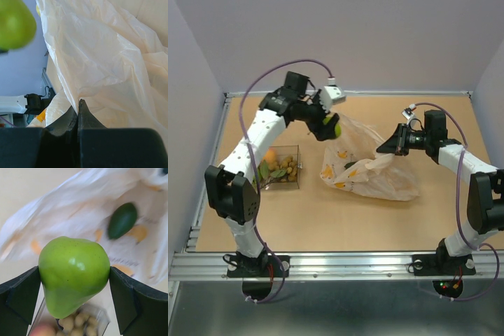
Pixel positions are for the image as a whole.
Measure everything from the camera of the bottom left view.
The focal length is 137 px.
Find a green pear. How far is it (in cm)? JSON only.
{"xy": [74, 272], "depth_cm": 11.7}
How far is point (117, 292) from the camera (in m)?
0.116
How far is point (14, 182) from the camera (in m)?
0.370
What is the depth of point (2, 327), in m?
0.075
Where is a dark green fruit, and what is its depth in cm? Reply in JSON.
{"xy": [122, 220], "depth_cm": 30.6}
